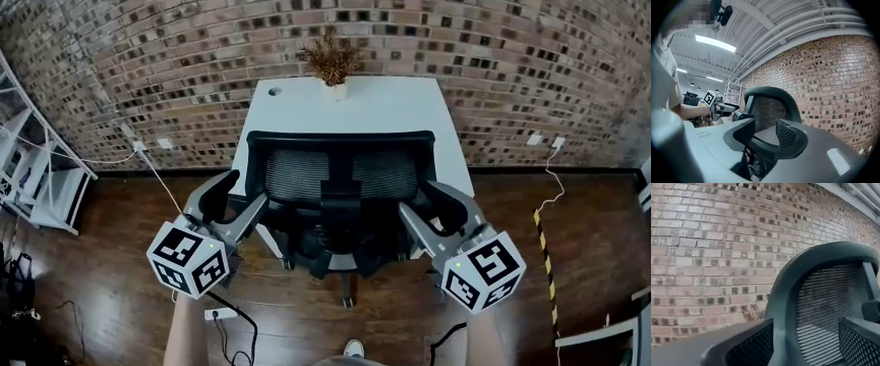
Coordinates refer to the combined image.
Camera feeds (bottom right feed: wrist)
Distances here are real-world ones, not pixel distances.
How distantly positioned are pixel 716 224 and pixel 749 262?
14.08 inches

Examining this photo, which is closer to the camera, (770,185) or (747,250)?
(747,250)

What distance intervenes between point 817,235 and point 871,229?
169.1 cm

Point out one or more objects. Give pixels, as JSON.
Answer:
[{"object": "chair", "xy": [825, 315]}]

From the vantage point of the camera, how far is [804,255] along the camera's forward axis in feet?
0.44

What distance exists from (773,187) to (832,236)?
858mm

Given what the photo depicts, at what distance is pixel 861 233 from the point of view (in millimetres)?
1399

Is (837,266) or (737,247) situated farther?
(737,247)

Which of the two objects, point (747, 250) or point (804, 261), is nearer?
point (804, 261)

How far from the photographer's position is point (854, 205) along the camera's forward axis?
1.41 m

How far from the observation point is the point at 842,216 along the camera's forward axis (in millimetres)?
1277

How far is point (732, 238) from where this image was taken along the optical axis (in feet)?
2.79

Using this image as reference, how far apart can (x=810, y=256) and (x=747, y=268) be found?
0.76 meters

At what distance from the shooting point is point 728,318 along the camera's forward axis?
2.648ft

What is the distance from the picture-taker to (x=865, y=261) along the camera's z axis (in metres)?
0.14

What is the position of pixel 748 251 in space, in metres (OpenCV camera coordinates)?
(-0.125, -0.168, 0.880)

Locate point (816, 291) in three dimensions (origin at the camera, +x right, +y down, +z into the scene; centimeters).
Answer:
(6.5, 2.3, 14.2)

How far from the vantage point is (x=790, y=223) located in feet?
3.29
